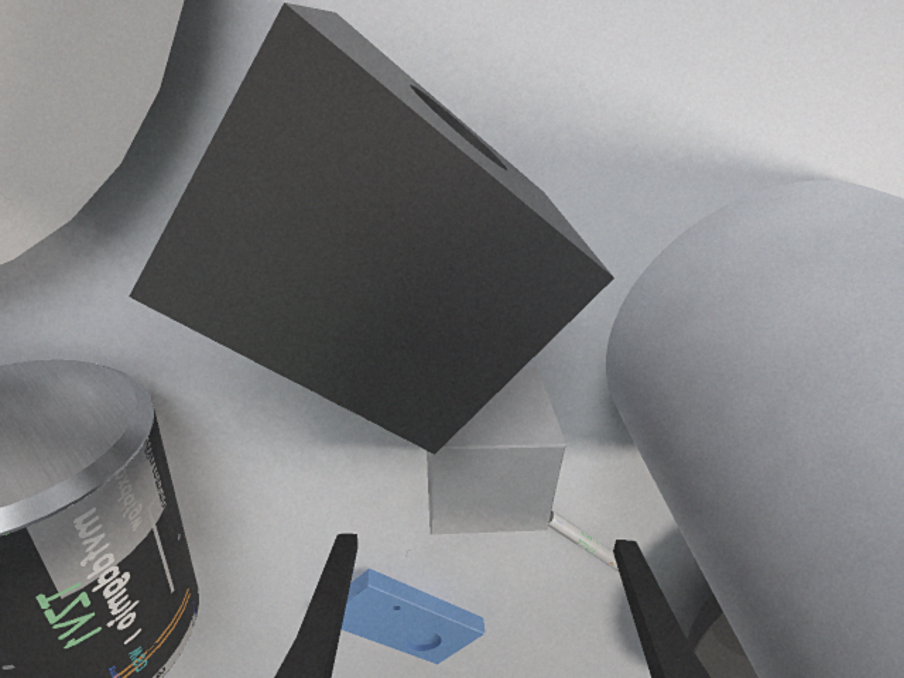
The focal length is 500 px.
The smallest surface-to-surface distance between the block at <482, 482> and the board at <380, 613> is 8.5 centimetres.
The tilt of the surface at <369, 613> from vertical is 90 deg.
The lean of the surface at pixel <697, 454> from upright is 1 deg.
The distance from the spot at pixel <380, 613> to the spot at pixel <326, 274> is 22.1 centimetres.
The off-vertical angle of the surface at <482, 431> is 0 deg.
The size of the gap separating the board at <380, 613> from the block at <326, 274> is 14.2 centimetres.
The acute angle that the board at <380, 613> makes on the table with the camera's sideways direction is 42 deg.
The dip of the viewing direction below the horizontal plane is 58 deg.
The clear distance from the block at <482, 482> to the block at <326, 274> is 1.8 centimetres.
